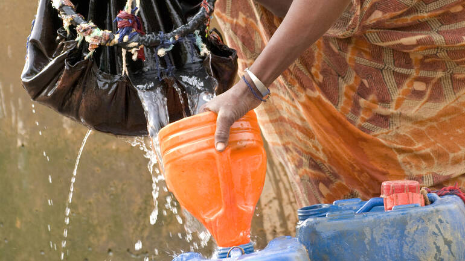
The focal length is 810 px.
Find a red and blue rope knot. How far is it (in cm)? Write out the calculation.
Pixel: (130, 28)
Edges: (123, 11), (142, 60)
Apparent size = sqrt((142 - 123)^2 + (60 - 11)^2) = 53 px
Actual size ≈ 9.6 cm
Distance from the camera = focal length * actual size / apparent size = 810 * 9.6 / 53 = 146.7 cm
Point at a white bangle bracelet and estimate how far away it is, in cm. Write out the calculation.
Pixel: (258, 84)
Edges: (245, 68), (267, 94)
Apparent size = sqrt((267 - 245)^2 + (94 - 68)^2) = 34 px
Actual size ≈ 5.9 cm
Distance from the camera = focal length * actual size / apparent size = 810 * 5.9 / 34 = 140.6 cm
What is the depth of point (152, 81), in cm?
152.2
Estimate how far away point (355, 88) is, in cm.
175.1
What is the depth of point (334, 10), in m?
1.359
